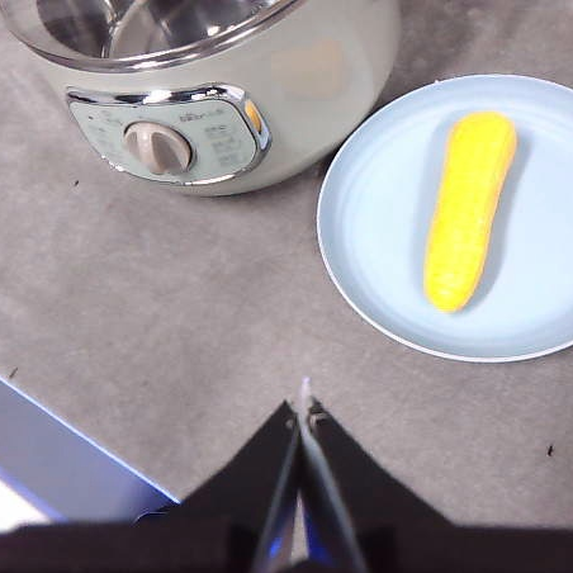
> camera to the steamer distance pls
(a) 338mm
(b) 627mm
(a) 338mm
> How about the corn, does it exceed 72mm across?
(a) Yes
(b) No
(b) No
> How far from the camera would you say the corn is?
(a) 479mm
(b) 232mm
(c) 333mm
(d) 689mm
(c) 333mm
